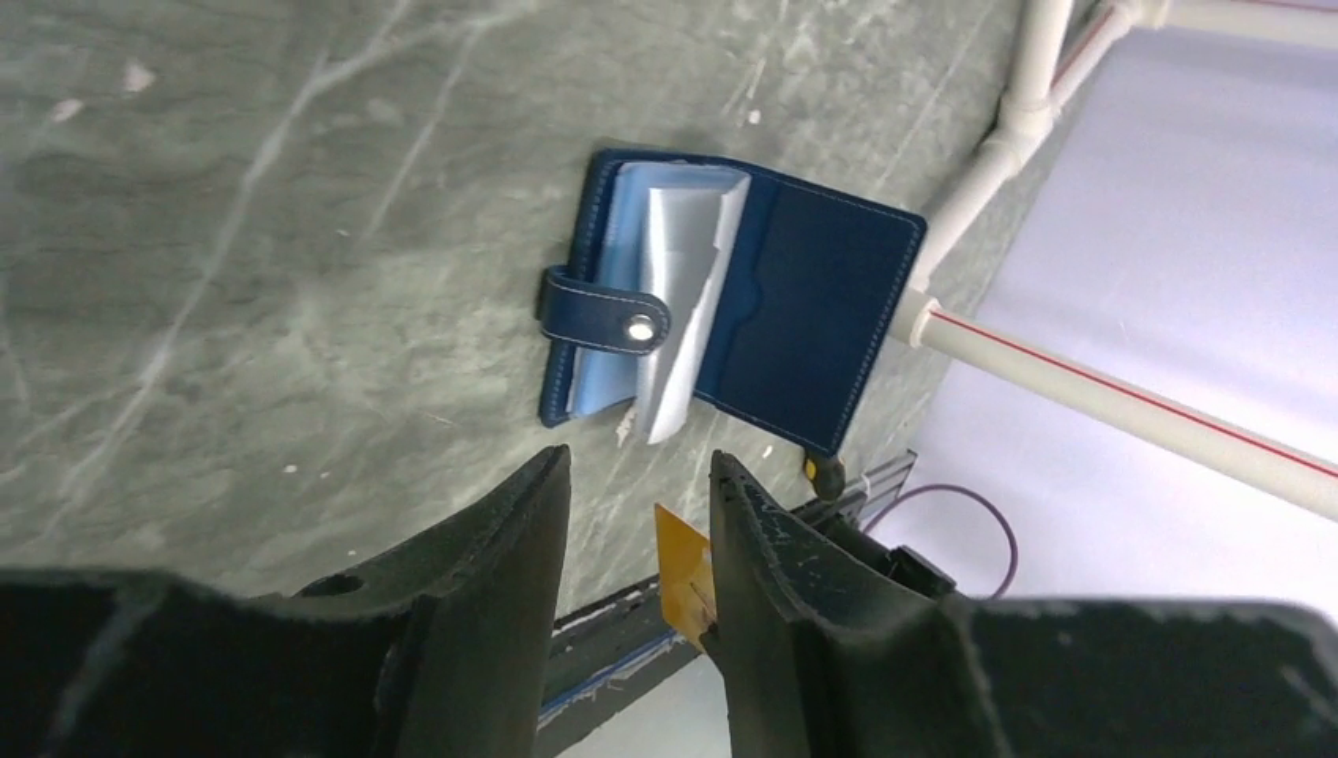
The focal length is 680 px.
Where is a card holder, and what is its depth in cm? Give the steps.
Pixel: (819, 251)
Endpoints: (712, 404), (746, 164)
Size in the image = √((746 − 712)² + (404 − 164)²) = 242 px
Actual size ≈ 10.3 cm
Distance from the camera = focal length × actual size ÷ size in the image = 680 × 10.3 ÷ 242 = 28.9 cm
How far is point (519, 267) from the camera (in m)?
0.216
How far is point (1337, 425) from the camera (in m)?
0.636
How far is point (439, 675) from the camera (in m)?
0.065
